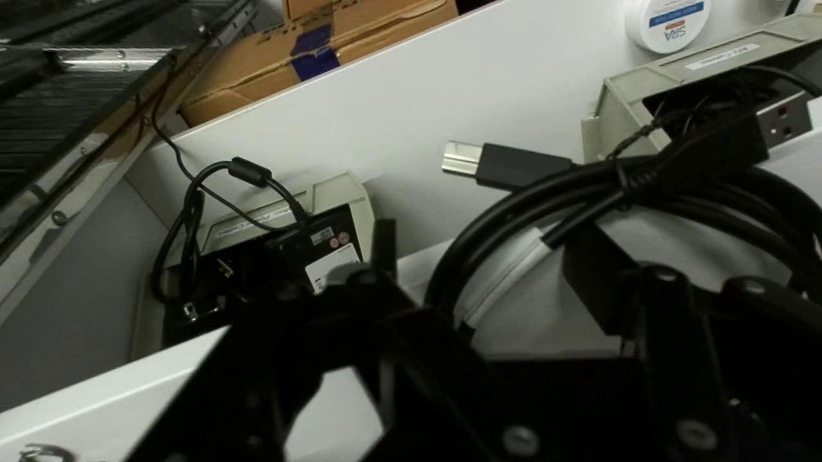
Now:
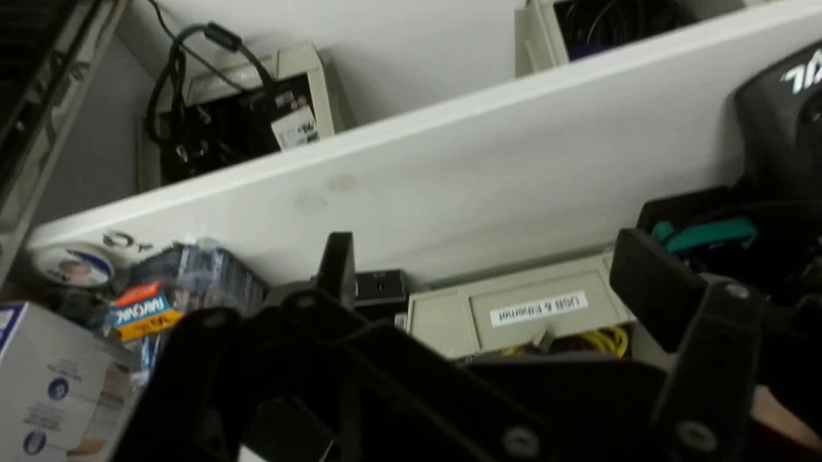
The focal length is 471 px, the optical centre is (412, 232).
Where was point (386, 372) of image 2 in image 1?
on the gripper
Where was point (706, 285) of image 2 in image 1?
on the gripper
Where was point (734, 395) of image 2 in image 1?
on the gripper
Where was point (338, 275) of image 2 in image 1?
on the gripper
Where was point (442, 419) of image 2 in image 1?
on the gripper
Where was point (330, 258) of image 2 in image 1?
on the gripper
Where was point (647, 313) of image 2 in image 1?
on the gripper
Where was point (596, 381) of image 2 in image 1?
on the gripper
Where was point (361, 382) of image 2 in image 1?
on the gripper
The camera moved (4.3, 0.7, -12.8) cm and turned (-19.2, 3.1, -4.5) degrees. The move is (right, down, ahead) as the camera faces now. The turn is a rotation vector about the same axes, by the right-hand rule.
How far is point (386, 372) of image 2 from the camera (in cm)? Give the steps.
Same point in image 1: it moves with the camera, so can't triangulate
Depth ≈ 8.3 cm
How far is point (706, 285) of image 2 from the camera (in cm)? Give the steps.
Same point in image 1: it moves with the camera, so can't triangulate
Depth ≈ 12.4 cm
